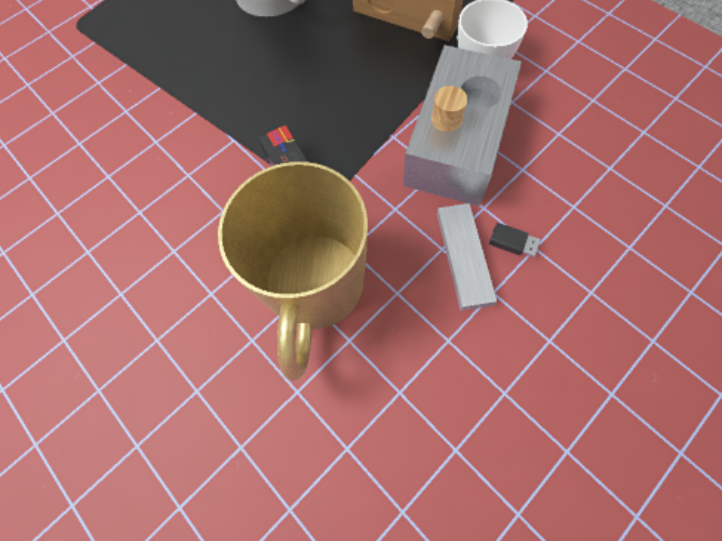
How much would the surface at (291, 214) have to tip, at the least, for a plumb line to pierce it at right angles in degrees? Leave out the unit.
86

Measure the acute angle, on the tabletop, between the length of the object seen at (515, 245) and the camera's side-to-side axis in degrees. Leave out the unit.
23

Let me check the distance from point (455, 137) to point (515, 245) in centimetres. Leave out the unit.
8.8

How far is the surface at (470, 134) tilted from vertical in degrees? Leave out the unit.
90

